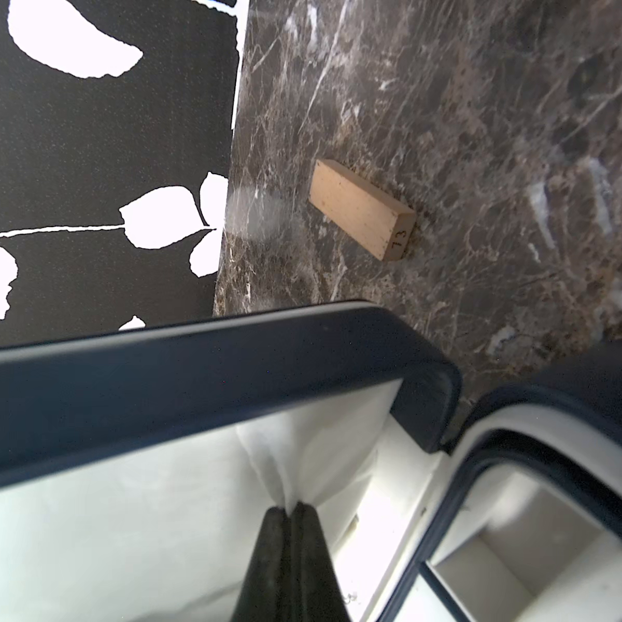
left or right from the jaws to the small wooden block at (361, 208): right
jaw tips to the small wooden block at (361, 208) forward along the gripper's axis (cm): 12.8
